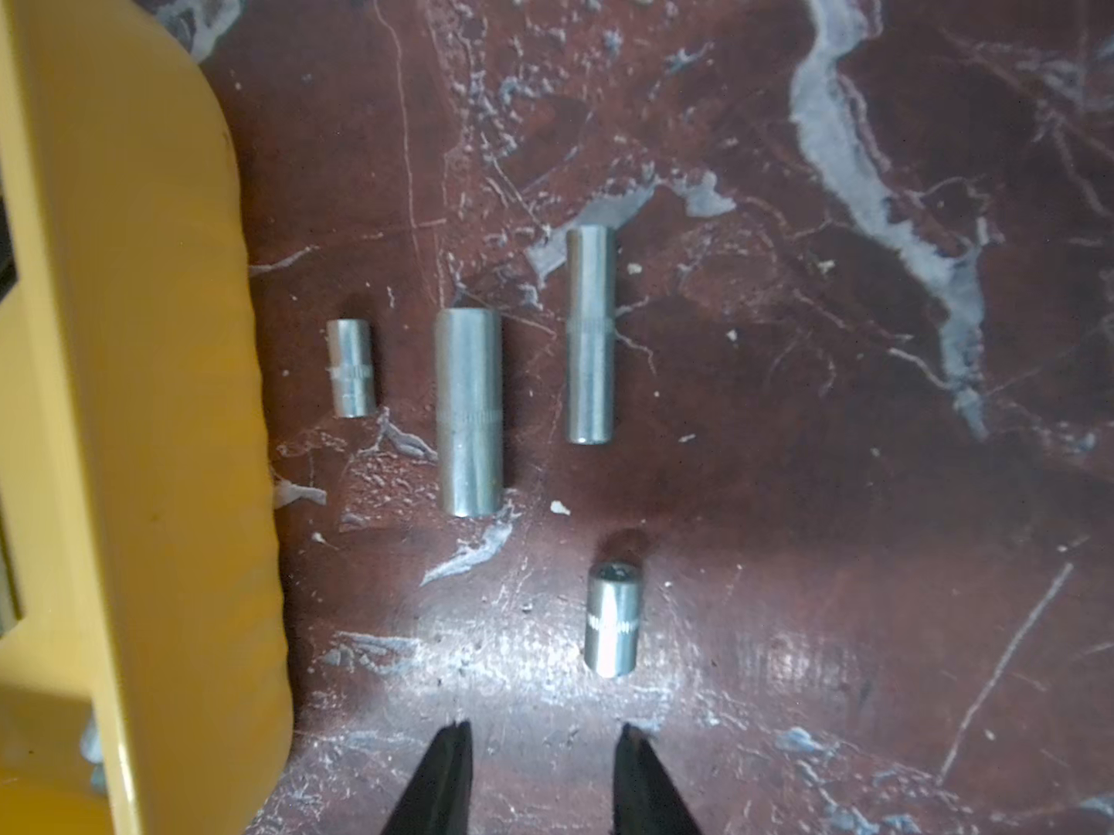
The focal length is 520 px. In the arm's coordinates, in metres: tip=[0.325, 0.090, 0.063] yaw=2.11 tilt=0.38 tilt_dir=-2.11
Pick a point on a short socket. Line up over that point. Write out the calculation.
Short socket: pixel (350, 345)
Spot straight below the gripper: (575, 621)
Offset right in the image ~ -0.059 m
Offset up in the image ~ 0.071 m
Image right, in the arm's axes = (cos(yaw), sin(yaw)) = (cos(2.11), sin(2.11)) = (-0.513, 0.858)
Image up, in the arm's axes = (-sin(yaw), cos(yaw)) = (-0.858, -0.513)
Move = offset right * image right + offset up * image up = -0.059 * (-0.513, 0.858) + 0.071 * (-0.858, -0.513) = (-0.031, -0.087) m
Target = tip + move = (0.325, 0.090) + (-0.031, -0.087) = (0.294, 0.003) m
Length of the move = sqrt((-0.031)**2 + (-0.087)**2) = 0.092 m
Lined up before the move (within 0.02 m)? 0.092 >= 0.02, so no
